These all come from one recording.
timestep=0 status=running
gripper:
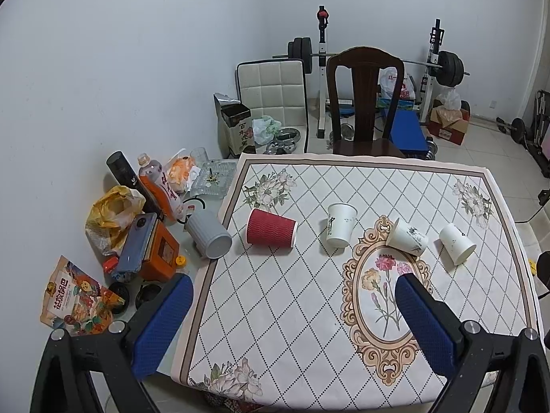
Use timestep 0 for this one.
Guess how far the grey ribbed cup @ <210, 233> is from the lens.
The depth is 21.3 inches.
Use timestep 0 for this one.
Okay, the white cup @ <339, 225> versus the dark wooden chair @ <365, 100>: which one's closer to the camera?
The white cup is nearer.
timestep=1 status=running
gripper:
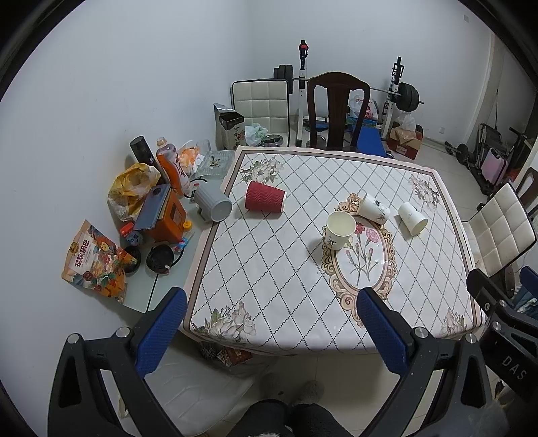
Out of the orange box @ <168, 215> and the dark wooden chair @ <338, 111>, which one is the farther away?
It's the dark wooden chair.
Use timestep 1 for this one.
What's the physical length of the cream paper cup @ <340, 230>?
Maybe 4.1 inches.
